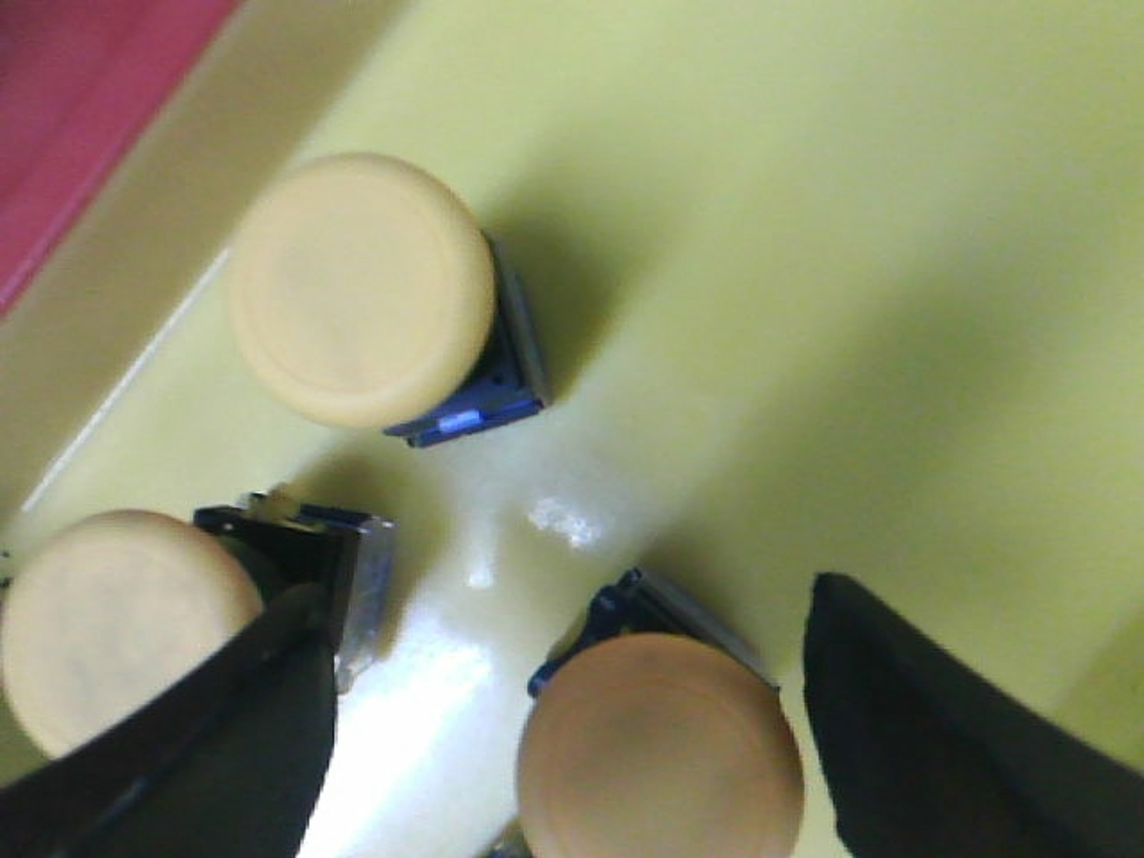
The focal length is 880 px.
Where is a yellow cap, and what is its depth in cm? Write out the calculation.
Position in the image: (360, 269)
Edge pixels: (342, 155), (381, 426)
Span in pixels = sqrt((381 - 342)^2 + (426 - 155)^2) = 274 px
Real span: about 3.9 cm
Depth = focal length * real span / span in pixels = 880 * 3.9 / 274 = 12.5 cm
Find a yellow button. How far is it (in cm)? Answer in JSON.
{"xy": [133, 594], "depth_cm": 12.4}
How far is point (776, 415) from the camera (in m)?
0.190
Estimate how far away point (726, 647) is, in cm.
17.8
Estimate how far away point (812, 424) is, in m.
0.189
